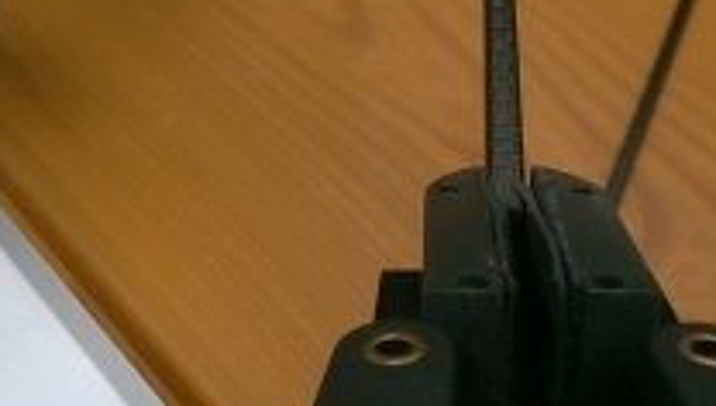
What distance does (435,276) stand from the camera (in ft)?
0.258

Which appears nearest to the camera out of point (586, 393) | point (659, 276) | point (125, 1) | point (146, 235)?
point (586, 393)

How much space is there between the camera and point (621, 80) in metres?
0.241

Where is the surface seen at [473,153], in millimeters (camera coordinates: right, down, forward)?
(36, -16, 231)

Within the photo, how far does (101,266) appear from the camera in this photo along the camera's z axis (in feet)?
0.727

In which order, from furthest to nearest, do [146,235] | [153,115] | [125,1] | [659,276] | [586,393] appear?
[125,1]
[153,115]
[146,235]
[659,276]
[586,393]

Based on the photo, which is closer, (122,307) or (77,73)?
(122,307)

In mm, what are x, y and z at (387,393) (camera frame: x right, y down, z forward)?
(3, 17, 65)

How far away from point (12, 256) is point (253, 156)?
0.074 meters

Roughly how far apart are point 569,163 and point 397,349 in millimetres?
167

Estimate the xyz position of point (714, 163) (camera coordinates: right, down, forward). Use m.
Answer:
(0.111, -0.012, 0.221)

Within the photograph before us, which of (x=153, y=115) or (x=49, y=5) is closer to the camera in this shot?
(x=153, y=115)

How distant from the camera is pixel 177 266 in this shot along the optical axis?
0.720 ft

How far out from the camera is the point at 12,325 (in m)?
0.216

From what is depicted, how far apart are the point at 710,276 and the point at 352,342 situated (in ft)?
0.539

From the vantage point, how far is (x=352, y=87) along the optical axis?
0.813 feet

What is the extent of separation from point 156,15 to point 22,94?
0.168 feet

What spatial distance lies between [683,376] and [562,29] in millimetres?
209

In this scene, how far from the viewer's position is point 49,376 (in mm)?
208

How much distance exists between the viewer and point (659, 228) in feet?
0.694

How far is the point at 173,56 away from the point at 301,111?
1.99 inches

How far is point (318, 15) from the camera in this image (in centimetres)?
26.6

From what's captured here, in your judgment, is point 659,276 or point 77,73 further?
point 77,73
